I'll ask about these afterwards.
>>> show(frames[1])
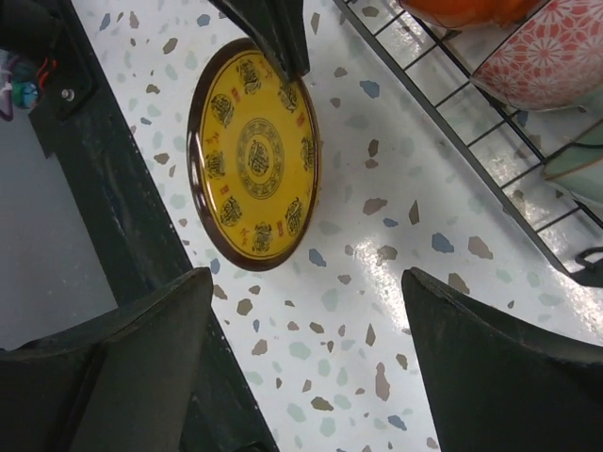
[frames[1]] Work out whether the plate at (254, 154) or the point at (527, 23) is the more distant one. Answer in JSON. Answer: {"answer": "plate at (254, 154)"}
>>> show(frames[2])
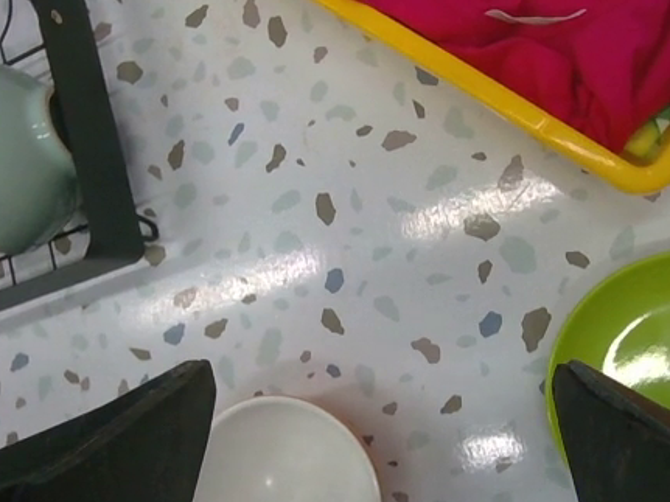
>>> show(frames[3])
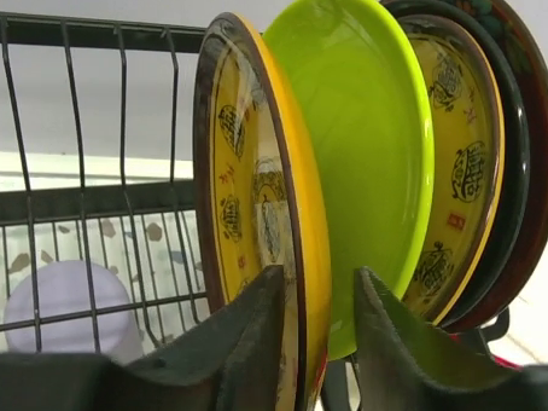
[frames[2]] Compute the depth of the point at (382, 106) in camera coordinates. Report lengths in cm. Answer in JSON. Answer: {"answer_cm": 38.2}
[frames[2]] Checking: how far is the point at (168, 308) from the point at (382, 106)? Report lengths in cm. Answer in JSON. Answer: {"answer_cm": 19.7}
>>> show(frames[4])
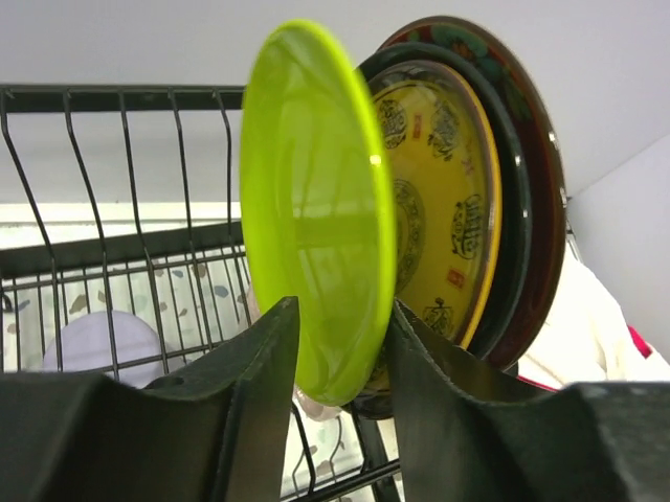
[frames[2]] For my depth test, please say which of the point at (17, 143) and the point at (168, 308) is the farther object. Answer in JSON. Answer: {"answer": "point at (168, 308)"}
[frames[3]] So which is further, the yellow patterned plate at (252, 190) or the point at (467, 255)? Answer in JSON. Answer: {"answer": "yellow patterned plate at (252, 190)"}
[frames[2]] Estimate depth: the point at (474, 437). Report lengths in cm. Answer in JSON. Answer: {"answer_cm": 35.2}
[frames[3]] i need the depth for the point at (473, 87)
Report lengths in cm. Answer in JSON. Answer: {"answer_cm": 16.6}
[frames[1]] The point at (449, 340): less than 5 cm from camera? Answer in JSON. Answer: {"answer": false}
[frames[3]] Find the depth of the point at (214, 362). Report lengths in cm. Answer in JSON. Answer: {"answer_cm": 7.7}
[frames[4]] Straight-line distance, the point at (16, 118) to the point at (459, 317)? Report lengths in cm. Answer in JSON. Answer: {"answer_cm": 37.5}
